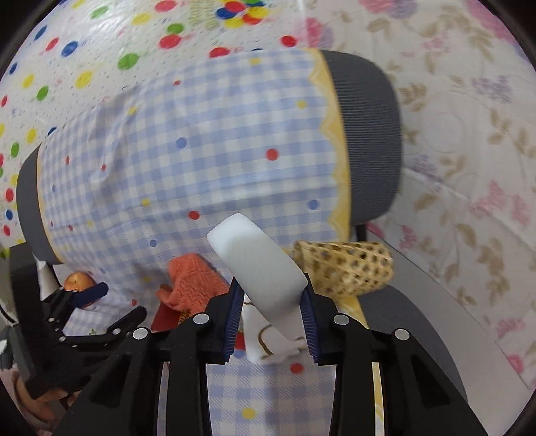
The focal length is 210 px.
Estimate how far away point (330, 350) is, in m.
0.061
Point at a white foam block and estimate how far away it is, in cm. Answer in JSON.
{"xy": [274, 283], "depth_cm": 10.1}
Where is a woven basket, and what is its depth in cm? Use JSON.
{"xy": [339, 270], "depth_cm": 23.3}
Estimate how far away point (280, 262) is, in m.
0.106
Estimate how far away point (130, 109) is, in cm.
20.7
